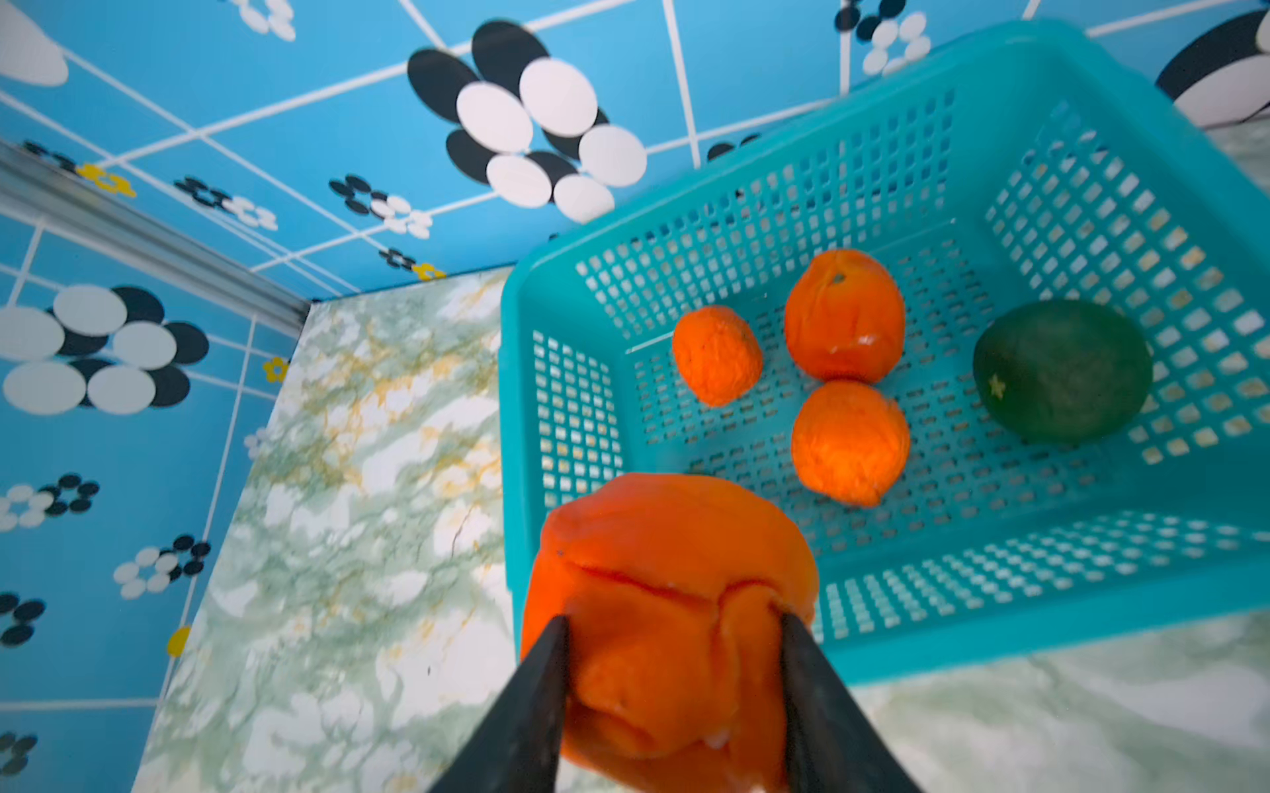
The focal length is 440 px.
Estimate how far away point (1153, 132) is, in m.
0.195
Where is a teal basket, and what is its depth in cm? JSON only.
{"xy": [1012, 169], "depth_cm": 27.1}
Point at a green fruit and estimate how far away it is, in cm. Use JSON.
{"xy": [1060, 356], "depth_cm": 20.9}
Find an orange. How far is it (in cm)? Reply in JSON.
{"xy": [844, 309], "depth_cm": 25.5}
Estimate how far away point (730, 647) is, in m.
0.084
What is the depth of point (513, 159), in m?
0.381
